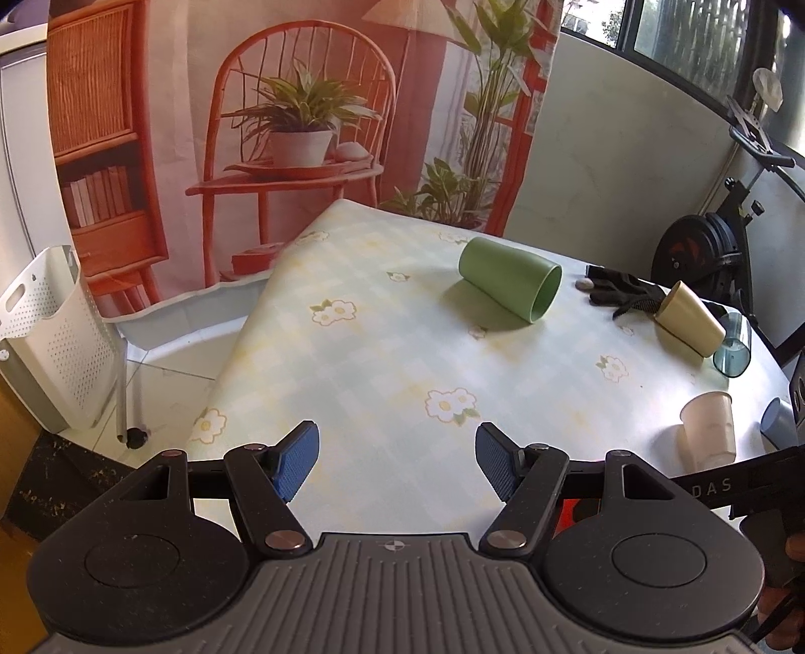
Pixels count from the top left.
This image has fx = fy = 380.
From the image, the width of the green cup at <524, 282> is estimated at 6cm.
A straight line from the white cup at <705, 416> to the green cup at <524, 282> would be 24cm long.
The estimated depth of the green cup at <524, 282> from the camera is 36cm.
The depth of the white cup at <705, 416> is 27cm.
